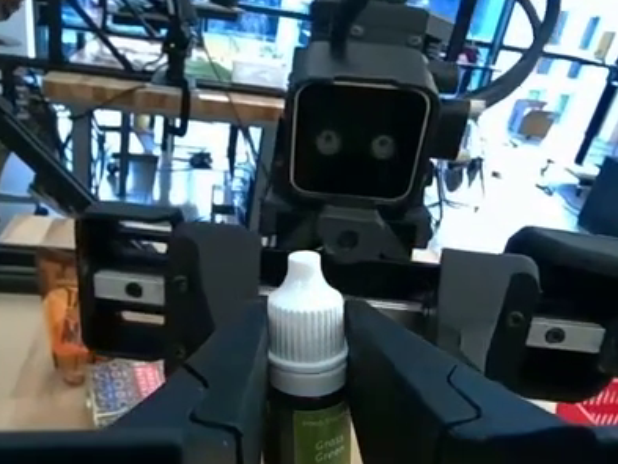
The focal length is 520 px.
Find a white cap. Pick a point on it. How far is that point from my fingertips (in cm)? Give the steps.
Where the fingertips would meet: pixel (316, 328), depth ~ 10.9 cm
White cap: pixel (309, 351), depth ~ 9.4 cm
Forward = object depth - fingertip depth = 9.4 - 10.9 = -1.5 cm
Right of the fingertips ~ -0.3 cm
Down from the fingertips ~ 0.2 cm
Straight-line distance = sqrt(forward**2 + right**2 + down**2) = sqrt((-1.5)**2 + (-0.3)**2 + 0.2**2) = 1.5 cm
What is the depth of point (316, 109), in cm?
16.6
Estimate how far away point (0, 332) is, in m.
0.499
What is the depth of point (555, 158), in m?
4.321
